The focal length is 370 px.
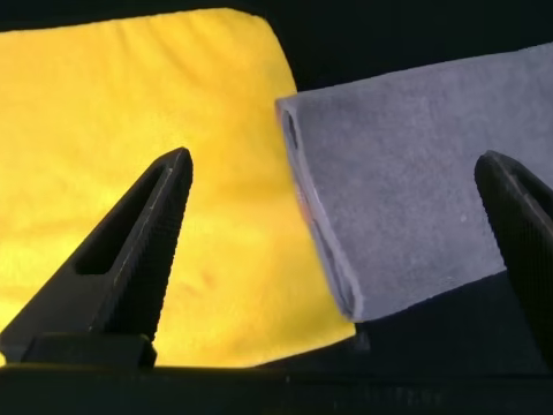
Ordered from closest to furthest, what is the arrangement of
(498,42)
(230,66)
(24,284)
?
1. (24,284)
2. (230,66)
3. (498,42)

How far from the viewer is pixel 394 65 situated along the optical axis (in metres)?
0.309

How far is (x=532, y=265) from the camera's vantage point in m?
0.096

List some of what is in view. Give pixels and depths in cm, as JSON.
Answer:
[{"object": "yellow towel", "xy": [78, 150], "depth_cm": 25.9}, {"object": "grey towel", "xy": [447, 185], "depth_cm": 29.8}]

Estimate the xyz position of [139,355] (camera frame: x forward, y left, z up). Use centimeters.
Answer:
(6.8, 2.5, -2.7)

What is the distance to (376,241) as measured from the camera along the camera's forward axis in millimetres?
281

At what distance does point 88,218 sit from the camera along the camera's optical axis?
0.833 ft

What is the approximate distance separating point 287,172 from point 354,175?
53 millimetres

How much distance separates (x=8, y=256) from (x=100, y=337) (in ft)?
0.727

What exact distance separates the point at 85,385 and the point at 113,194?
221 millimetres

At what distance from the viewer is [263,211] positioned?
272 mm

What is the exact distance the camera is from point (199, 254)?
26.1 centimetres

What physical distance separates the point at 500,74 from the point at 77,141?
351mm

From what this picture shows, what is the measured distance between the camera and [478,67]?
1.052 ft

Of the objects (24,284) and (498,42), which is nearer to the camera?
(24,284)

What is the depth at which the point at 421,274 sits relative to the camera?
280 mm

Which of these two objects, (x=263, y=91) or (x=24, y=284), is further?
(x=263, y=91)

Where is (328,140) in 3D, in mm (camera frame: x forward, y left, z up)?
(288, -41, 52)
